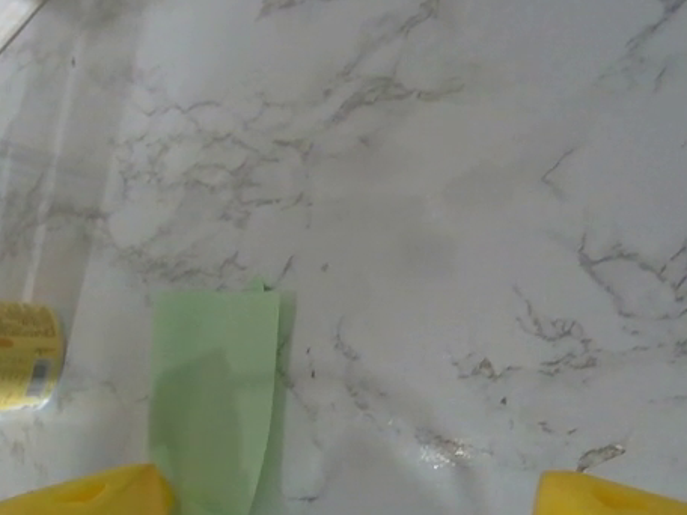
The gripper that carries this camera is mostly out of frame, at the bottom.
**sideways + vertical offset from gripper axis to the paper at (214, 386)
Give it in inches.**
The alignment correction needed for the paper at (214, 386) in the gripper's own frame is 2.6 inches left and 3.9 inches down.

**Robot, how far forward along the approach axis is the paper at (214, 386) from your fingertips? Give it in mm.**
The forward offset of the paper at (214, 386) from the gripper's fingertips along the gripper's pointing direction is 167 millimeters.

